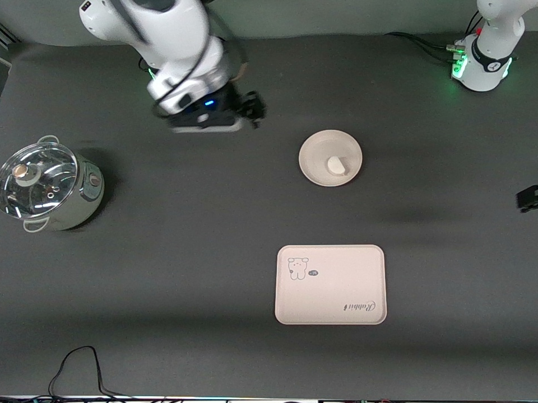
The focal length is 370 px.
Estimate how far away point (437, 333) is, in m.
0.969
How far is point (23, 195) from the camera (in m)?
1.108
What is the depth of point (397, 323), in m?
0.984
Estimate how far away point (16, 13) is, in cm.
124.8
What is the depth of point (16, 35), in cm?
134.0
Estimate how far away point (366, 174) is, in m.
1.143
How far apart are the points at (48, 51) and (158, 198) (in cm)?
78.6
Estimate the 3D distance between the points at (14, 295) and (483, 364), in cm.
131.8
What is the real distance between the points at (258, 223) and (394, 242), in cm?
40.8
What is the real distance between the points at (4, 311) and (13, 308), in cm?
2.7
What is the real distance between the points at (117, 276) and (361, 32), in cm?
114.2
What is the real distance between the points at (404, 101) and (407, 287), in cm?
61.5
